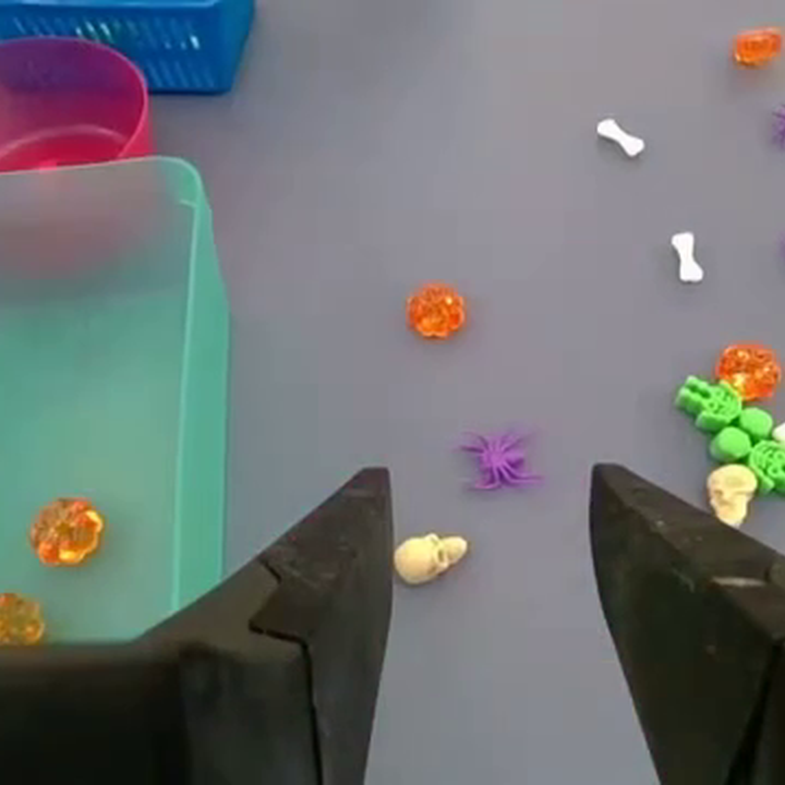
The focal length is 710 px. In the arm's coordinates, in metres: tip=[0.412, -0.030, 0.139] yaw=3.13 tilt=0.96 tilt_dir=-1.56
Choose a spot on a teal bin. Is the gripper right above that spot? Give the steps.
Teal bin: pixel (3, 382)
Spot straight below the gripper: (464, 698)
Error right in the image ≈ -0.186 m
Error up in the image ≈ 0.119 m
Image right, in the arm's axes = (cos(yaw), sin(yaw)) = (cos(3.13), sin(3.13)) = (-1.000, 0.012)
Image up, in the arm's axes = (-sin(yaw), cos(yaw)) = (-0.012, -1.000)
Move = error right × image right + error up × image up = -0.186 × (-1.000, 0.012) + 0.119 × (-0.012, -1.000) = (0.185, -0.121) m
Target = tip + move = (0.412, -0.030) + (0.185, -0.121) = (0.597, -0.151) m
Distance to move = √(0.185² + (-0.121)²) = 0.221 m
Lined up (within 0.02 m)? 0.221 ≥ 0.02, so no
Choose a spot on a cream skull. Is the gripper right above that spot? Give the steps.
Cream skull: pixel (426, 554)
Spot straight below the gripper: (464, 698)
Error right in the image ≈ -0.011 m
Error up in the image ≈ 0.042 m
Image right, in the arm's axes = (cos(yaw), sin(yaw)) = (cos(3.13), sin(3.13)) = (-1.000, 0.012)
Image up, in the arm's axes = (-sin(yaw), cos(yaw)) = (-0.012, -1.000)
Move = error right × image right + error up × image up = -0.011 × (-1.000, 0.012) + 0.042 × (-0.012, -1.000) = (0.010, -0.042) m
Target = tip + move = (0.412, -0.030) + (0.010, -0.042) = (0.422, -0.072) m
Distance to move = √(0.010² + (-0.042)²) = 0.043 m
Lined up (within 0.02 m)? 0.043 ≥ 0.02, so no
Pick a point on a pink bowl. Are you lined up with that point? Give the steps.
Pink bowl: pixel (33, 105)
Spot straight below the gripper: (464, 698)
Error right in the image ≈ -0.209 m
Error up in the image ≈ 0.270 m
Image right, in the arm's axes = (cos(yaw), sin(yaw)) = (cos(3.13), sin(3.13)) = (-1.000, 0.012)
Image up, in the arm's axes = (-sin(yaw), cos(yaw)) = (-0.012, -1.000)
Move = error right × image right + error up × image up = -0.209 × (-1.000, 0.012) + 0.270 × (-0.012, -1.000) = (0.206, -0.273) m
Target = tip + move = (0.412, -0.030) + (0.206, -0.273) = (0.618, -0.303) m
Distance to move = √(0.206² + (-0.273)²) = 0.342 m
Lined up (within 0.02 m)? 0.342 ≥ 0.02, so no
